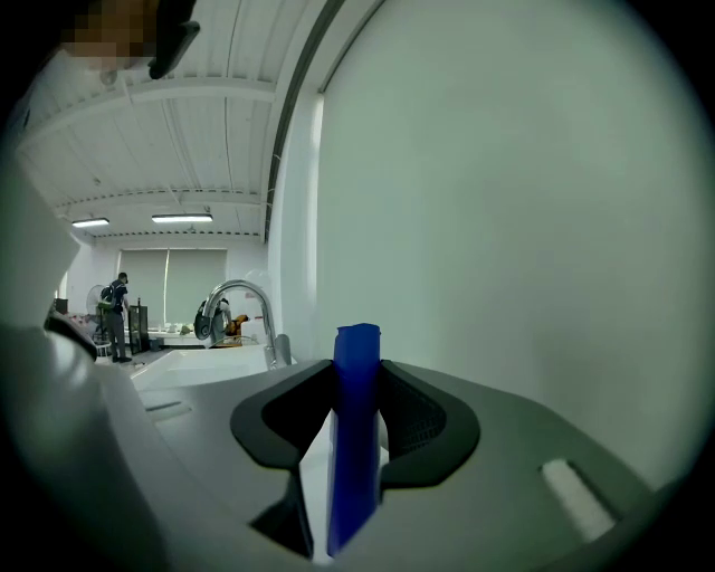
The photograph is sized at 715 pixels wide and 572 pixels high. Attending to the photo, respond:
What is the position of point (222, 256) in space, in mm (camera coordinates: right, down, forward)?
(-3479, -608, 3625)

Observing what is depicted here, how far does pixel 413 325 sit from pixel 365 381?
0.192 meters

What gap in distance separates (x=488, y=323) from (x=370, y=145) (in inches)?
18.32

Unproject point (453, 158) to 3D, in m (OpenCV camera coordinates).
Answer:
(0.136, -0.176, 0.193)

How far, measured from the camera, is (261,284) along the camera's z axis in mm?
1477

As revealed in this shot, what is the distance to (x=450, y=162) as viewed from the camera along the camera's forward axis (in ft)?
0.649

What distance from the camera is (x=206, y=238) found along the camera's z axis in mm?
3395

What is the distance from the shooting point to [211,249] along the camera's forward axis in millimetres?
3489

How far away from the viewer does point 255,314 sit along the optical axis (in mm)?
1433

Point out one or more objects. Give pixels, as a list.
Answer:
- blue bottle (354, 447)

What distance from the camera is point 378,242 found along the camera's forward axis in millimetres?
348

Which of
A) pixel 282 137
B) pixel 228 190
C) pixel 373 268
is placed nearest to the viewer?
pixel 373 268

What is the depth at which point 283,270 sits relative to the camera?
0.622 meters

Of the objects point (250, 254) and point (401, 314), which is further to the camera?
point (250, 254)

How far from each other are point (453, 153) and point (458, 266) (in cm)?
16.7

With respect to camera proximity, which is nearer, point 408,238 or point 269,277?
point 408,238

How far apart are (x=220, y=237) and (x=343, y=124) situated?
4.680m

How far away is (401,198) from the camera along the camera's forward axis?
28.7 centimetres
